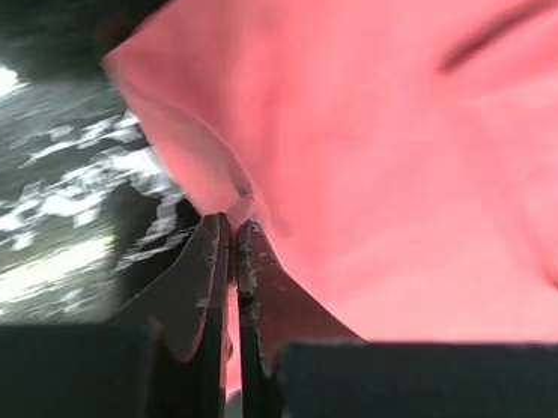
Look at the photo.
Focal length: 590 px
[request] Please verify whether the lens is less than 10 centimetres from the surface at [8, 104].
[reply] Nope
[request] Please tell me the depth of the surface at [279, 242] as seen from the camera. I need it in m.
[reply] The estimated depth of the surface at [279, 242] from the camera is 0.277 metres.
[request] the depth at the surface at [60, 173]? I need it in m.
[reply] Measured from the camera, the surface at [60, 173] is 0.220 metres away.
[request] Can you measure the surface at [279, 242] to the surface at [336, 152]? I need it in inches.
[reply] Taking depth into account, the surface at [279, 242] and the surface at [336, 152] are 2.0 inches apart.
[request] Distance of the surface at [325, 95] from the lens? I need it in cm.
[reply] From the viewpoint of this photo, the surface at [325, 95] is 24.3 centimetres away.
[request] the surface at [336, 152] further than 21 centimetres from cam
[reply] Yep
